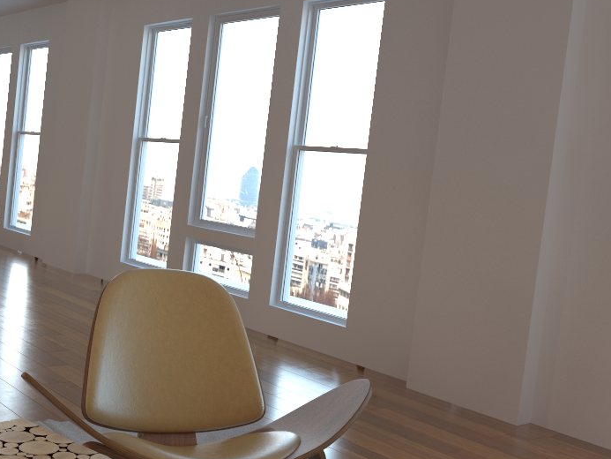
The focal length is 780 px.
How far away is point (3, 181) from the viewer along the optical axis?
352 inches

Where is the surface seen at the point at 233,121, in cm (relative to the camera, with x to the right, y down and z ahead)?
(-56, -84, 602)

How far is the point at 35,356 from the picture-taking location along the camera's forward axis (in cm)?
409

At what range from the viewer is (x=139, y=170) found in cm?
695

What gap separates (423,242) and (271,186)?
1.39 meters

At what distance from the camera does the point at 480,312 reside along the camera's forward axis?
13.6 ft

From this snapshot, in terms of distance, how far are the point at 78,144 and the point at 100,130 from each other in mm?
254

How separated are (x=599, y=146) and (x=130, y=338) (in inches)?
101

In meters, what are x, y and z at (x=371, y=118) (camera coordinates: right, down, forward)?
(0.41, -0.69, 4.90)

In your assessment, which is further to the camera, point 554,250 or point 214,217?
point 214,217

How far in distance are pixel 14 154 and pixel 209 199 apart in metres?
3.80

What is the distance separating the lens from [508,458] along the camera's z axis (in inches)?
134

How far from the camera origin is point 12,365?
3.84 metres

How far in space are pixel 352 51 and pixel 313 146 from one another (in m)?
0.69

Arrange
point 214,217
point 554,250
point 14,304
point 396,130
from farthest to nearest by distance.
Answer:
1. point 214,217
2. point 14,304
3. point 396,130
4. point 554,250

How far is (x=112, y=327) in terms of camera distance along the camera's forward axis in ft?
7.59

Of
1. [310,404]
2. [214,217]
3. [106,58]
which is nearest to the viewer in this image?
[310,404]

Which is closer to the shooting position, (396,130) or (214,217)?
(396,130)

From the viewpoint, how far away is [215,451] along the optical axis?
203cm

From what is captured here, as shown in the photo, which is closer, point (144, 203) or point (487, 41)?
point (487, 41)

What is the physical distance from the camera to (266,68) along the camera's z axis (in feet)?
18.9

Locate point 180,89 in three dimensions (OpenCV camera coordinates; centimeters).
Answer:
(-107, -119, 662)

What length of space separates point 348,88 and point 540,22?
153cm
